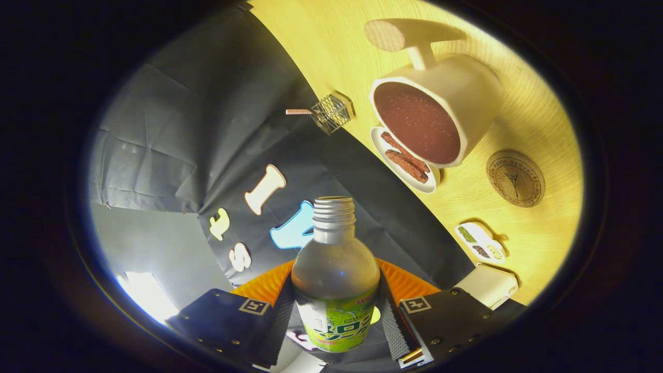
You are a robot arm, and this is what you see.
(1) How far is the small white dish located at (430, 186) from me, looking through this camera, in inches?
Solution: 12.3 inches.
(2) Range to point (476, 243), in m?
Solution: 0.260 meters.
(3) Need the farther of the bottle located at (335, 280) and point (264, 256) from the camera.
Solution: Point (264, 256).
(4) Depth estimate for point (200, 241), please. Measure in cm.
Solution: 104.8 centimeters.
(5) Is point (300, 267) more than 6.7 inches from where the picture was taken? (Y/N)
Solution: N.
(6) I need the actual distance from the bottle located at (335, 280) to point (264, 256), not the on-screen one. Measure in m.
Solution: 0.810 meters.
